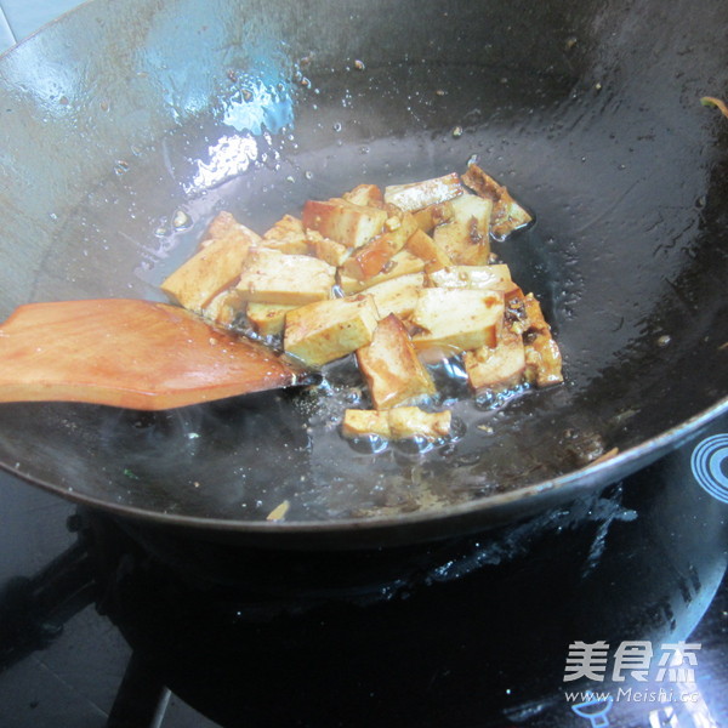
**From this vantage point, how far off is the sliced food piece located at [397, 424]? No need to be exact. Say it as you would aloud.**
Two hundred seventy-two millimetres

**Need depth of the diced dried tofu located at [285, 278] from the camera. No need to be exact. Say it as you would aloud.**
Three hundred five millimetres

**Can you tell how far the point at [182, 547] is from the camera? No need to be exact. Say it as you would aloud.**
Two hundred sixty-one millimetres

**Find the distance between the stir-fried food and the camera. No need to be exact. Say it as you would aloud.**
Three hundred eight millimetres

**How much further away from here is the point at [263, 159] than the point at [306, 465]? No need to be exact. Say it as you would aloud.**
Ninety-two millimetres

